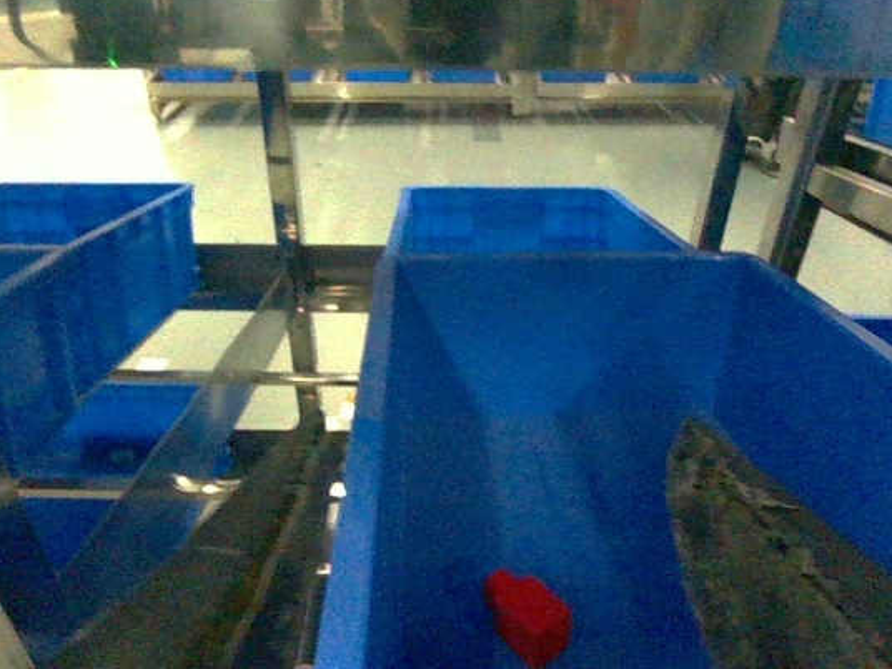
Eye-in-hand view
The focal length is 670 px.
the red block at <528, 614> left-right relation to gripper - right
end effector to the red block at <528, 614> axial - 6.8 inches
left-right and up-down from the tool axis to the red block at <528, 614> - 1.8 inches to the right; 12.1 inches down
